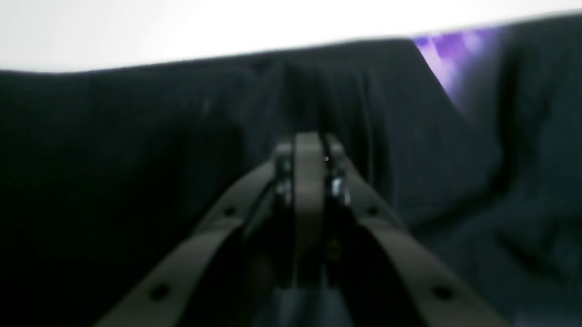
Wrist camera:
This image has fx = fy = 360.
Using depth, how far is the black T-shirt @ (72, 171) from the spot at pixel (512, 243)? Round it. The distance of the black T-shirt @ (72, 171) from the spot at pixel (512, 243) is about 20 cm.
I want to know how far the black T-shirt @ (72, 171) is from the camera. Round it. The photo places the black T-shirt @ (72, 171) at a depth of 13 cm.
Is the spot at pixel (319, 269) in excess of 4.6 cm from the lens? yes
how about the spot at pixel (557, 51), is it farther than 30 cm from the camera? no
